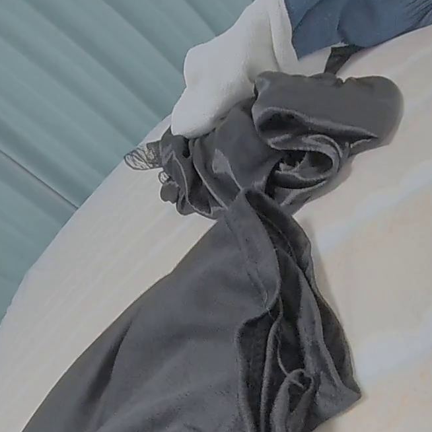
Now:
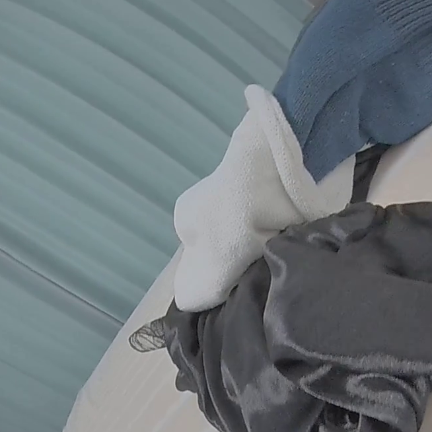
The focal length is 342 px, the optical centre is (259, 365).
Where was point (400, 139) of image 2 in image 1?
[367, 43]
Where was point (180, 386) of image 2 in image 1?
[166, 196]
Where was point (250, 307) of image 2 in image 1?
[240, 115]
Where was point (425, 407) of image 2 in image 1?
[345, 158]
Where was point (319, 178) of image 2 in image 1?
[300, 56]
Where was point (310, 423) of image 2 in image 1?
[274, 161]
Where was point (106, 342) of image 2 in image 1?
[58, 228]
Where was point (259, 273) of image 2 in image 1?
[247, 102]
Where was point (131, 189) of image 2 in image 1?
[107, 73]
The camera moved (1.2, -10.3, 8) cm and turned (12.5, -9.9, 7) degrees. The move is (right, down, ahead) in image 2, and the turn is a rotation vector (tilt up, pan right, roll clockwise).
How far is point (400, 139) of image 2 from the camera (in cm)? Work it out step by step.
In image 1: (367, 43)
Lens distortion: too large to triangulate
Estimated depth ≈ 22.3 cm
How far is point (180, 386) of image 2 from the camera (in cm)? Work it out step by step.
In image 1: (166, 196)
Lens distortion: too large to triangulate
Estimated depth ≈ 27.2 cm
